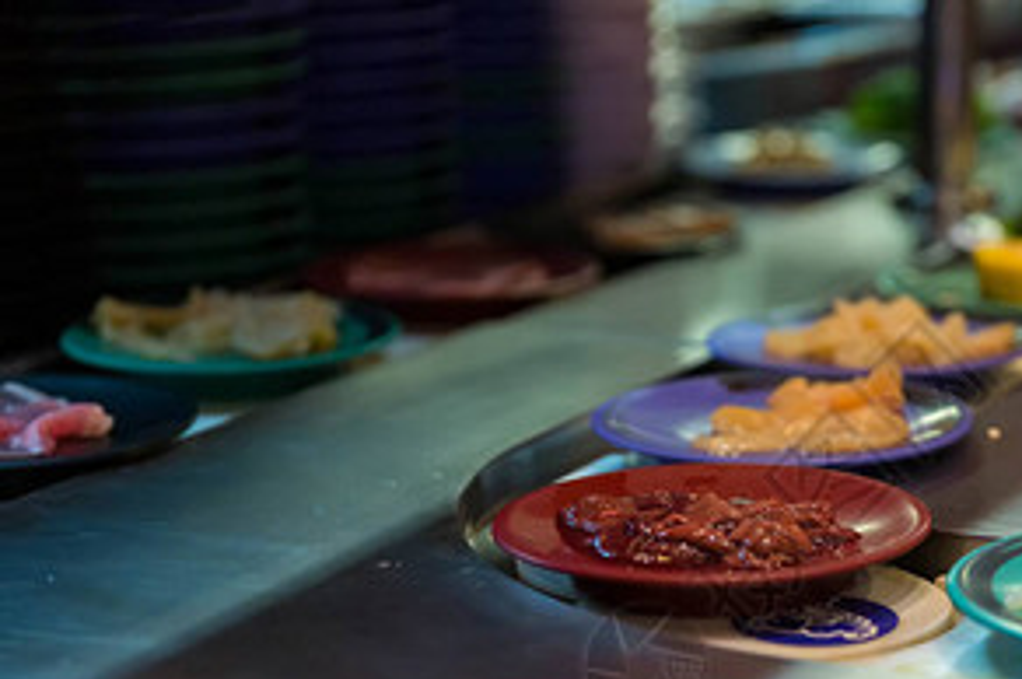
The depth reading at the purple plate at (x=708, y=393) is 1.4 meters.
